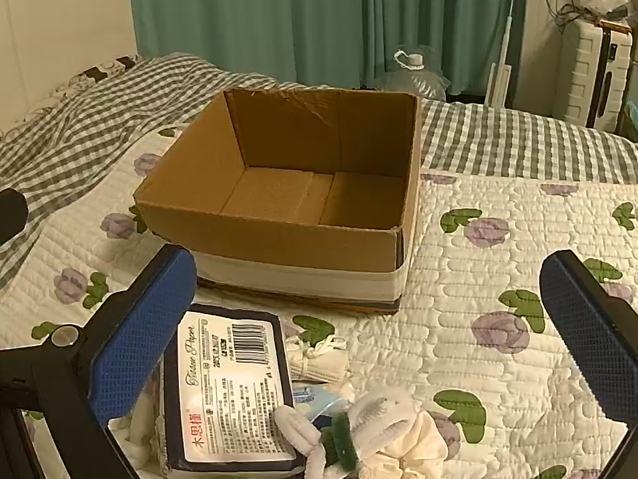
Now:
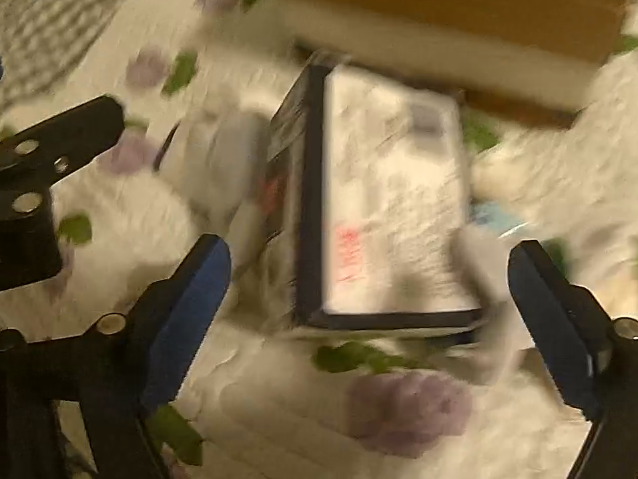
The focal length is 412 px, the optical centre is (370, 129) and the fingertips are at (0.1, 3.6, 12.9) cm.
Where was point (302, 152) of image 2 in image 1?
[163, 368]
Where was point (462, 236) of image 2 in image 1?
[278, 413]
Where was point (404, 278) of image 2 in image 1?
[237, 441]
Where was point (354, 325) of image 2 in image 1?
[204, 469]
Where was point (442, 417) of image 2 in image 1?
out of view
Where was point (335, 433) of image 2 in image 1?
out of view
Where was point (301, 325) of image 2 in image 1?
[174, 468]
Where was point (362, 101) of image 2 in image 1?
[200, 332]
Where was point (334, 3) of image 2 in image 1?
[191, 246]
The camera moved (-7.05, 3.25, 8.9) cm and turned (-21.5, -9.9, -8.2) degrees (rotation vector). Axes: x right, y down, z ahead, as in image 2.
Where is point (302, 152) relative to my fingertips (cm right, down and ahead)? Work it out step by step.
Same point in image 1: (163, 368)
Lens distortion: too large to triangulate
Depth by eye ≈ 15.5 cm
Right of the camera = (x - centre x) · depth / focal length = (302 - 370) · 15.5 / 412 = -2.6 cm
Down from the camera = (y - centre y) · depth / focal length = (152 - 129) · 15.5 / 412 = 0.9 cm
From the fingertips = (right, down, depth) - fingertips = (-2.6, 0.9, 15.5) - (0.1, 3.6, 12.9) = (-2.7, -2.7, 2.6) cm
Would closing now pinch that exact spot? no
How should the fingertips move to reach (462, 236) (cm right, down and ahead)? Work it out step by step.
Same point in image 1: (278, 413)
Lens distortion: too large to triangulate
Depth by eye ≈ 16.0 cm
Right of the camera ≈ 3.7 cm
Down from the camera ≈ 4.3 cm
From the fingertips = (right, down, depth) - fingertips = (3.7, 4.3, 16.0) - (0.1, 3.6, 12.9) = (3.6, 0.7, 3.1) cm
Would closing now pinch that exact spot? no
